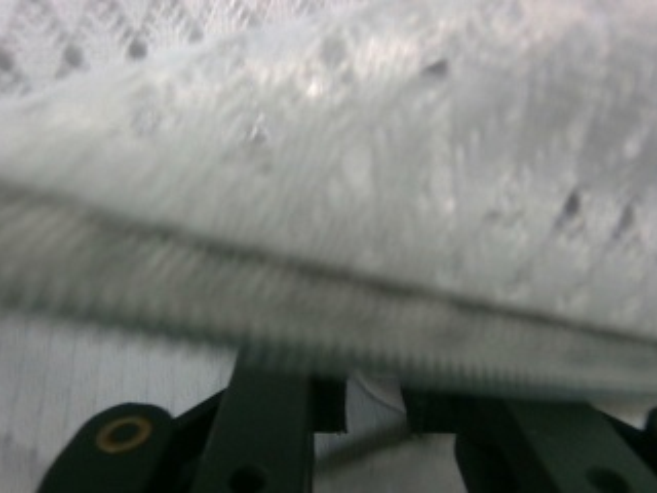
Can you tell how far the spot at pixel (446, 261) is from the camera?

~8.7 cm.

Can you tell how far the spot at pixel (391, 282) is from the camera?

~8.5 cm.

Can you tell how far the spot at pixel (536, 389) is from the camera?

~7.1 cm.

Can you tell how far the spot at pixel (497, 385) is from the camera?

~7.3 cm.

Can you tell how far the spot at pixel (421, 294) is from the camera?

~8.5 cm.

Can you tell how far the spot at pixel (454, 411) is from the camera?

~7.9 cm.

